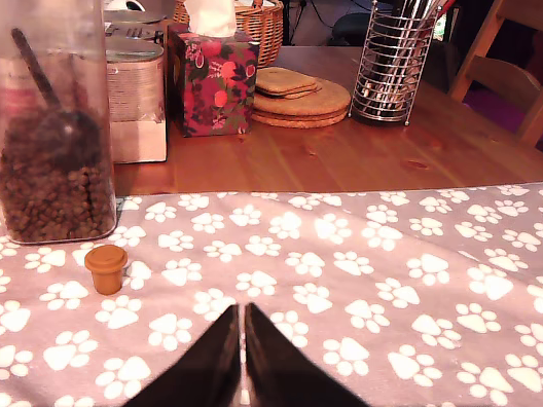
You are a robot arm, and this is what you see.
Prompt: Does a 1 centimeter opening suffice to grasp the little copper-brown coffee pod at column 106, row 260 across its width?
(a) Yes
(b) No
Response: b

